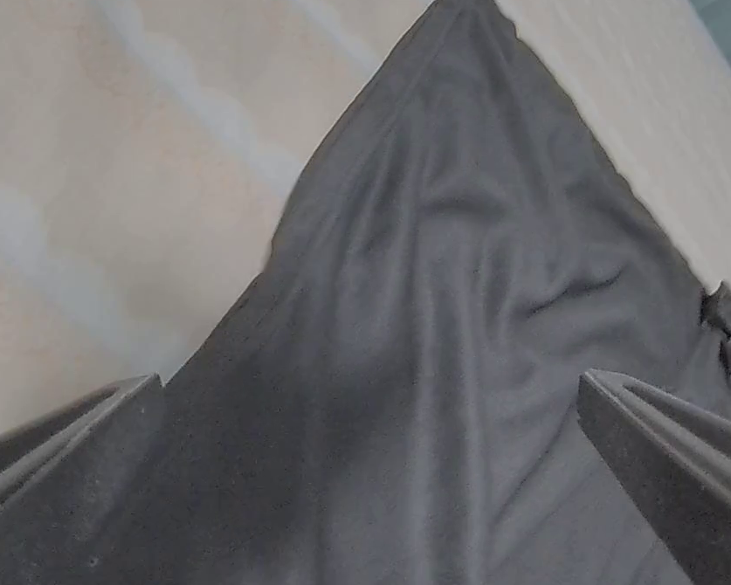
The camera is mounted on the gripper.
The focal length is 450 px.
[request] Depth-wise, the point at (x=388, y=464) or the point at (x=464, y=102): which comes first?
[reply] The point at (x=388, y=464).
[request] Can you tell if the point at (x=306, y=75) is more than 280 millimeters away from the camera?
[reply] No.
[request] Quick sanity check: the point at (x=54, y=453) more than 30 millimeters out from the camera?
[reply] Yes.
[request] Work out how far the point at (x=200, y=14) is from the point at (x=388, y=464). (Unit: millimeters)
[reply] 180 millimeters.
